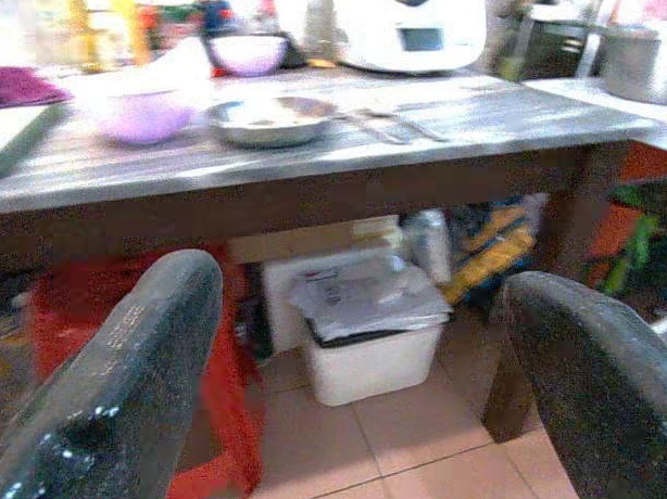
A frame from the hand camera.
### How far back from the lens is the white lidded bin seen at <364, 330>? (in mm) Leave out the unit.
918

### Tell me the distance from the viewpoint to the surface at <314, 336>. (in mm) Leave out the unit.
909

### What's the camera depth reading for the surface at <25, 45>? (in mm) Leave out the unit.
767

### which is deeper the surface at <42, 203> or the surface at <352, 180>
surface at <352, 180>

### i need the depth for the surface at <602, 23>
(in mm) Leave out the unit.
872

